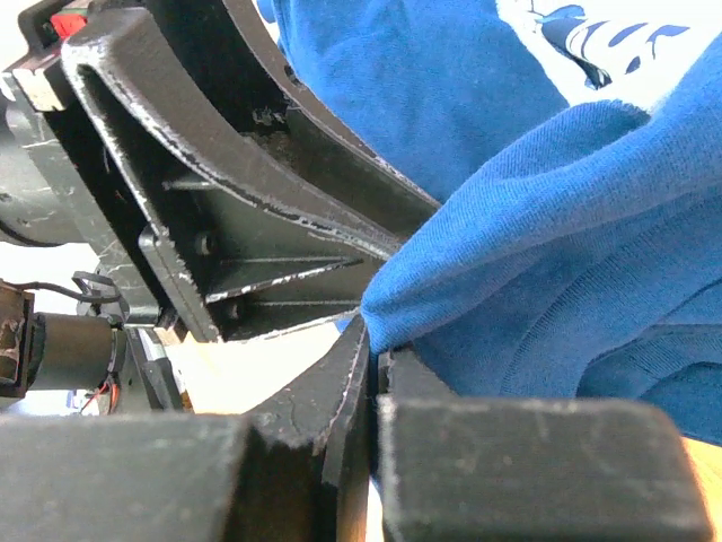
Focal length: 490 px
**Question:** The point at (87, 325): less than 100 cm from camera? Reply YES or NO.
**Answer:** YES

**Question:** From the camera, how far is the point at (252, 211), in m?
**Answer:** About 0.140 m from the camera.

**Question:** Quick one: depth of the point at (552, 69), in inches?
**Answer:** It's about 7.4 in away.

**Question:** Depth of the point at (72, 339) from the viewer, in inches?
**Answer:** It's 15.8 in away.

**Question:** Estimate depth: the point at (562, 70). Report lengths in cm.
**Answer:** I'd estimate 18.5 cm.

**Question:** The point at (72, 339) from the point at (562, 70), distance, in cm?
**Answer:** Somewhere around 39.9 cm.

